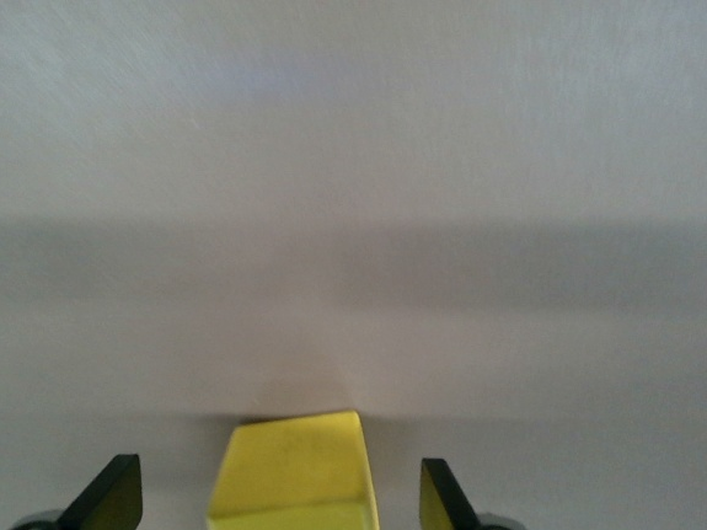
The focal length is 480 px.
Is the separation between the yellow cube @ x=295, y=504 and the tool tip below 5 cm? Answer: yes
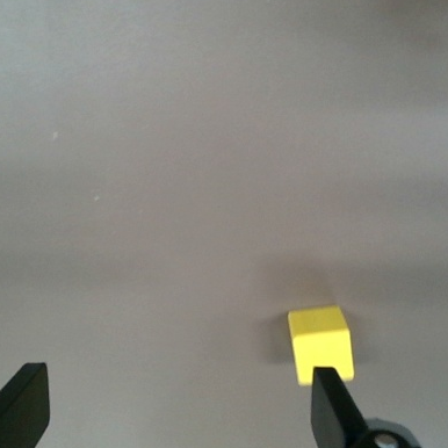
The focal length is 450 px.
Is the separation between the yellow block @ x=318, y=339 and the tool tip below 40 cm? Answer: yes
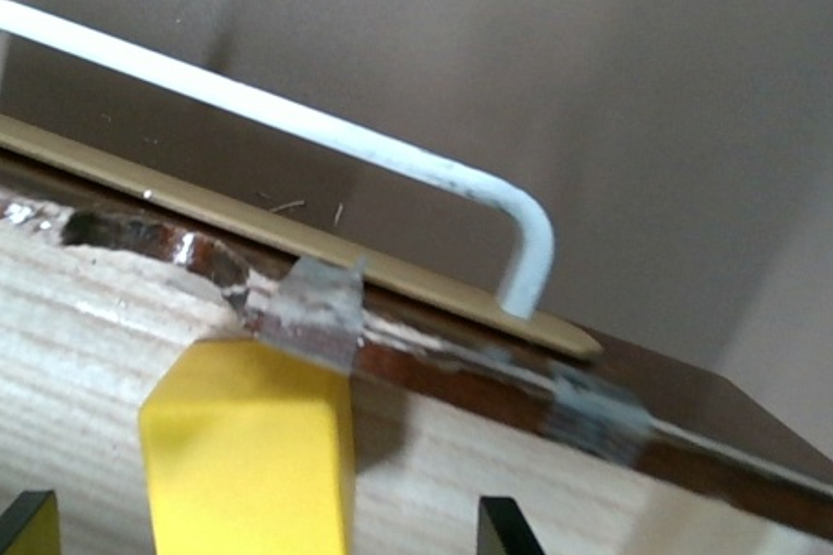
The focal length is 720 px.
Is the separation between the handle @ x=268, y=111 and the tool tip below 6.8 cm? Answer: no
